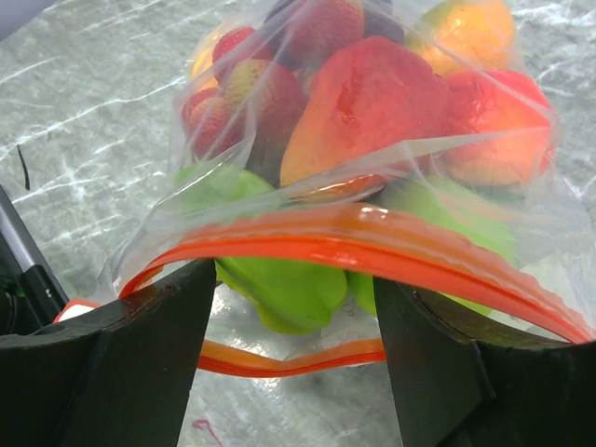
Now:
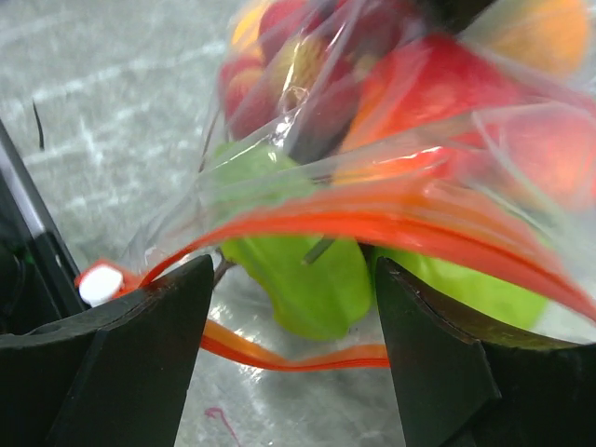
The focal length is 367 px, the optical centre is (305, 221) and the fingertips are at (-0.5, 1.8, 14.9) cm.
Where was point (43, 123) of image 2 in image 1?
[28, 164]
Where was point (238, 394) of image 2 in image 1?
[223, 404]
